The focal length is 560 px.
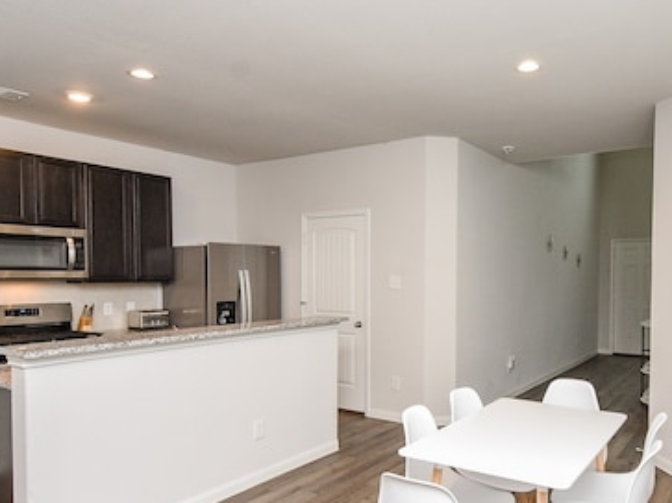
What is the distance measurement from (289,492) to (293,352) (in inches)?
37.3

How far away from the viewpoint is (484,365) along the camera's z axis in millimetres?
5408

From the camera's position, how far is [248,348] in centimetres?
374

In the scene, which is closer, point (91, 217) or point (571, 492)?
point (571, 492)

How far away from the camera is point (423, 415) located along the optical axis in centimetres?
243

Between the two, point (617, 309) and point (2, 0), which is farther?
point (617, 309)

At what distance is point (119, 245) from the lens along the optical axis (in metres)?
5.34

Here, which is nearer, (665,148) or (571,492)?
(571,492)

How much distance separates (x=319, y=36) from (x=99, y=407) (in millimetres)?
2220

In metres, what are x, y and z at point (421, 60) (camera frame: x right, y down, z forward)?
(0.51, -1.11, 3.31)

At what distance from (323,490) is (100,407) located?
1426 mm

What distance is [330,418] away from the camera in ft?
14.2

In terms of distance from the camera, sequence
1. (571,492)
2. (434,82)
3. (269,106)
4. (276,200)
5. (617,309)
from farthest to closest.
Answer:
(617,309), (276,200), (269,106), (434,82), (571,492)

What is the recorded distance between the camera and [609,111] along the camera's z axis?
4.04m

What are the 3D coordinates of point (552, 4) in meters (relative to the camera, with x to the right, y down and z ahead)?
(1.01, -1.14, 2.54)

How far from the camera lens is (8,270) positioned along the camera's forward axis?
4707mm

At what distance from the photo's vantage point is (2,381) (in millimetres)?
2962

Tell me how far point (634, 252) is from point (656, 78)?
6.24 m

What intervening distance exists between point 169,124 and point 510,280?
3633mm

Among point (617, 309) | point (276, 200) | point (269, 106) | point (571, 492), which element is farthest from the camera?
point (617, 309)

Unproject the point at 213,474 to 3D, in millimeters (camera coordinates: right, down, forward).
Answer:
(-731, 1382, 3518)

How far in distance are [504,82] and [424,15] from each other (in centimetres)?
105

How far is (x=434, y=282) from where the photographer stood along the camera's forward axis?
500cm
